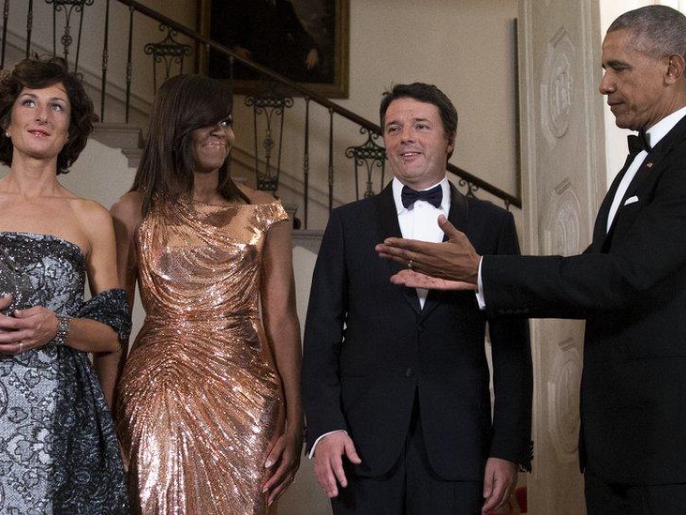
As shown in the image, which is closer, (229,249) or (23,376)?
(23,376)

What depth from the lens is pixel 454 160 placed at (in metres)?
8.78

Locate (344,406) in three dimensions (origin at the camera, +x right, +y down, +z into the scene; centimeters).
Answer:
(0, 38, 259)

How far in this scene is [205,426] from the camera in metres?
2.75

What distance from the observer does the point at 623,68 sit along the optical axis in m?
2.32

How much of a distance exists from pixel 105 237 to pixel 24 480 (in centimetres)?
70

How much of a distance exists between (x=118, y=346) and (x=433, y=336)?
2.70 feet

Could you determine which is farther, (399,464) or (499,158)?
(499,158)

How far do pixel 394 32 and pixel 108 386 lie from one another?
652 cm

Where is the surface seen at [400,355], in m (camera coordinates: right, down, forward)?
(0.15, 0.25, 2.56)

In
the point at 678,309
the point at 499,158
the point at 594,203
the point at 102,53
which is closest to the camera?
the point at 678,309

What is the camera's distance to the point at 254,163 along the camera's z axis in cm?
827

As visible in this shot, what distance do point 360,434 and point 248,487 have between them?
1.33ft

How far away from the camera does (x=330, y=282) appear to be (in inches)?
106

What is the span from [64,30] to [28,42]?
150 cm

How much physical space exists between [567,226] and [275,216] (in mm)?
1083

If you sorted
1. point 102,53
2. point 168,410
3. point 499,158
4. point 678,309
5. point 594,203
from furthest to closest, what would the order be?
point 499,158
point 102,53
point 594,203
point 168,410
point 678,309

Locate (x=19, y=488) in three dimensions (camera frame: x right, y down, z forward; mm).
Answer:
(-739, 526, 2288)

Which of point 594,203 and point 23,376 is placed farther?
point 594,203

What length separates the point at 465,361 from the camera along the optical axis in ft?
8.43

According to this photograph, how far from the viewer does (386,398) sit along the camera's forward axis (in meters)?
2.52

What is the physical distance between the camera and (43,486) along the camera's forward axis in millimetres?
2310

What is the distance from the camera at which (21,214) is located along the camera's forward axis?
2.58 m
